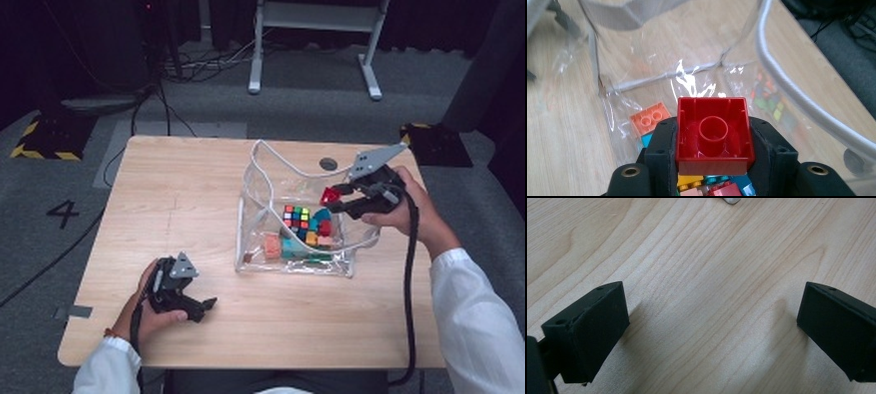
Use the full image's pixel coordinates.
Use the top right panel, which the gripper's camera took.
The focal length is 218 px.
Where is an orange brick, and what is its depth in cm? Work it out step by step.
Location: (649, 119)
Edges: (634, 126), (667, 110)
Apparent span = √((667 - 634)² + (126 - 110)²) = 37 px
Physical span ≈ 4.8 cm
Distance from the camera = focal length · physical span / apparent span = 218 · 4.8 / 37 = 28.3 cm
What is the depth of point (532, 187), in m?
0.245
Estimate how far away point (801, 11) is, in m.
1.511
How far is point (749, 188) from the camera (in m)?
0.253
